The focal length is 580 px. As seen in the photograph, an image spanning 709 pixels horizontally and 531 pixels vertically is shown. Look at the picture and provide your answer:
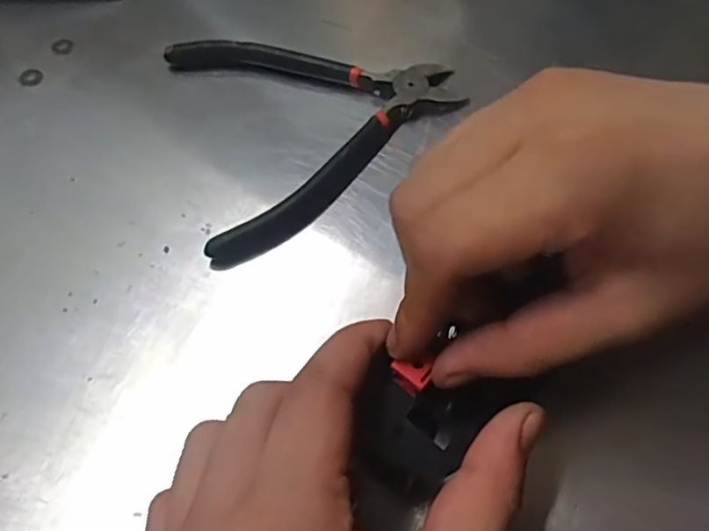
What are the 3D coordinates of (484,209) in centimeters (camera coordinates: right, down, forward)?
(3.3, -1.4, 14.4)

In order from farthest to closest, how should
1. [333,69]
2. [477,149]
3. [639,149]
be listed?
1. [333,69]
2. [477,149]
3. [639,149]

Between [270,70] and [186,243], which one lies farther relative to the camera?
[270,70]

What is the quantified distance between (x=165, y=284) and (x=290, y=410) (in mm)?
116

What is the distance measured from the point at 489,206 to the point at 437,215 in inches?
0.66

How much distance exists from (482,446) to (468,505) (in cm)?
1.8

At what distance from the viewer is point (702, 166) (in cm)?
13.9

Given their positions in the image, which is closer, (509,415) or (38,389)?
(509,415)

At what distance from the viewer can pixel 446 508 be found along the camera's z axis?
160 mm

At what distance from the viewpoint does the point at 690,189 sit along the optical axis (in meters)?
0.139

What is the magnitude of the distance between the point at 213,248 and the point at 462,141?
0.417 feet

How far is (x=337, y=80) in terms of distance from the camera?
29.8 centimetres

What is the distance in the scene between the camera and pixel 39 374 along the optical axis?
1.028 feet

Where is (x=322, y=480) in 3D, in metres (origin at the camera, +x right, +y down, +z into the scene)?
(-0.008, 0.053, 0.144)

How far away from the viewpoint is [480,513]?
159 millimetres

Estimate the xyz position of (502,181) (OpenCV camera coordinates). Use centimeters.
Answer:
(3.7, -2.1, 14.4)

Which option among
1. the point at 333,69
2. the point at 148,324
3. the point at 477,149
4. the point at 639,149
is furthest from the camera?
the point at 333,69

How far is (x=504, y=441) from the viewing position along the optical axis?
0.170 m

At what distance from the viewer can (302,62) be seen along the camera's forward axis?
29.9 centimetres

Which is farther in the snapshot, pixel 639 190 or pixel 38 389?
pixel 38 389

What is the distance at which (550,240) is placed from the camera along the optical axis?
0.466 feet

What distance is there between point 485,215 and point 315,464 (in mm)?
75
